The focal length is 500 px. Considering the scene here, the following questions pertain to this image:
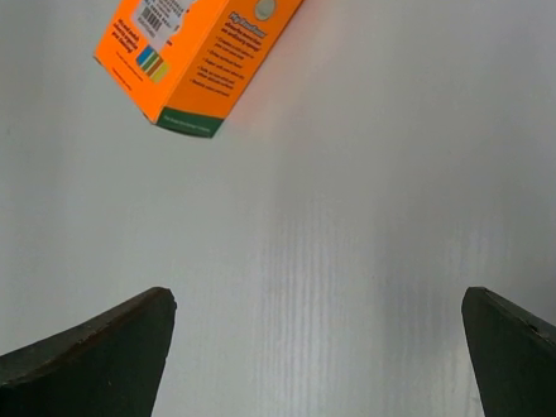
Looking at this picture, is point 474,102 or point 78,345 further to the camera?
point 474,102

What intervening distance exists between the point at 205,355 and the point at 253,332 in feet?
0.124

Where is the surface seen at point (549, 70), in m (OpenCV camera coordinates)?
(0.116, -0.060, 0.204)

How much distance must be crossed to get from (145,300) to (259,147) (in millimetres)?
162

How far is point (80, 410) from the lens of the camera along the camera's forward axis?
0.324 feet

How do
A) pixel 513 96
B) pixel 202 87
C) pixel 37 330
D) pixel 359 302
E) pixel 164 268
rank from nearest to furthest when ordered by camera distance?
pixel 513 96 → pixel 359 302 → pixel 202 87 → pixel 164 268 → pixel 37 330

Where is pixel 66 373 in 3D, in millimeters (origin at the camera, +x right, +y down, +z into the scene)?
(-39, 31, 94)

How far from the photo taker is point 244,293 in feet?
0.920

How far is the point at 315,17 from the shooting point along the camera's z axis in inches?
10.75

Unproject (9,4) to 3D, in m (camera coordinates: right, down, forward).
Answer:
(-0.224, -0.171, 0.444)

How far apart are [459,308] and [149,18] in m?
0.217

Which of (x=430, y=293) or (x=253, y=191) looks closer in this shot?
(x=430, y=293)

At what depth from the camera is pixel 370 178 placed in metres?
0.245

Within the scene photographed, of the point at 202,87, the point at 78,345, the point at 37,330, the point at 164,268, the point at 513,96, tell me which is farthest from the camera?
the point at 37,330

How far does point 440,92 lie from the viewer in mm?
230

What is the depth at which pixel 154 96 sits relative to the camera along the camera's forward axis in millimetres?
268

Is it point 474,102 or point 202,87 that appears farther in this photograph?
point 202,87

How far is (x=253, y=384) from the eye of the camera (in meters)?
0.271

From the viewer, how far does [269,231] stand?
27.5 centimetres

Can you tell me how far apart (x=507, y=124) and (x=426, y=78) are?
4.5cm

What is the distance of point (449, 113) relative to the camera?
0.226 m

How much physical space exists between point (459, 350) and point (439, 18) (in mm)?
156

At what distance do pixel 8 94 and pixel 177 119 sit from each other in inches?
9.12
